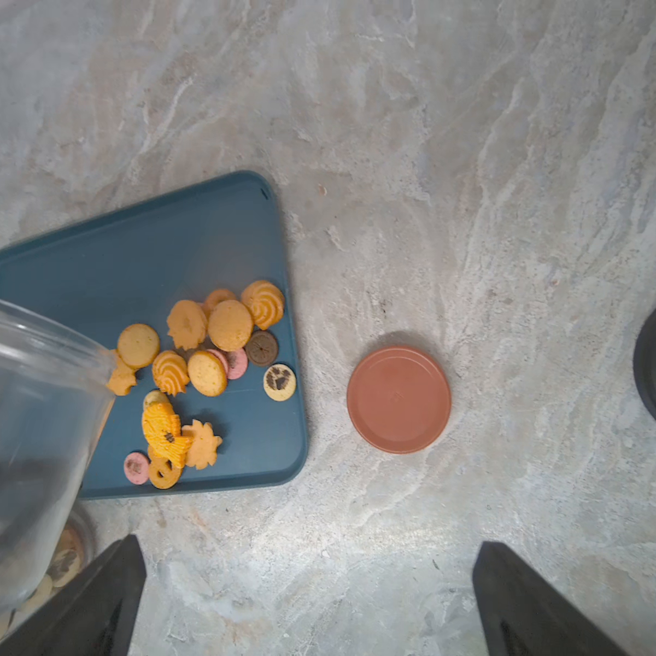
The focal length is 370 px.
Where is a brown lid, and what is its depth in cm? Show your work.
Position in the image: (397, 399)
Edge pixels: (349, 416), (447, 383)
Size in pixels = √((447 - 349)² + (416 - 383)²) = 103 px
Physical size ≈ 8.1 cm
Depth = focal length × physical size / size in pixels = 370 × 8.1 / 103 = 29.1 cm
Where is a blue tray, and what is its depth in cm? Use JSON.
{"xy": [106, 274], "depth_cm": 39.2}
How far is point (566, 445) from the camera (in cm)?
27.7
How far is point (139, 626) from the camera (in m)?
0.379
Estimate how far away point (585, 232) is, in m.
0.275
